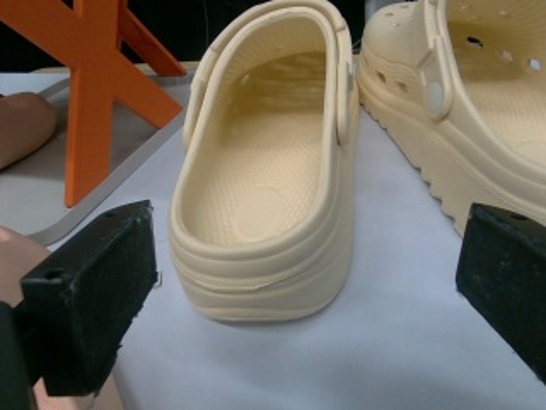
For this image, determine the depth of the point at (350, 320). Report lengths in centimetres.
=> 16.7 centimetres
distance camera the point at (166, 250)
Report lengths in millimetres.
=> 221 millimetres
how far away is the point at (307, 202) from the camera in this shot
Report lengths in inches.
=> 7.1 inches
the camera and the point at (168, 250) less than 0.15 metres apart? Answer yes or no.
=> No
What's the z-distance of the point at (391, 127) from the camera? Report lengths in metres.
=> 0.266 metres
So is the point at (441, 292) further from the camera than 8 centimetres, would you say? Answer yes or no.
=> Yes
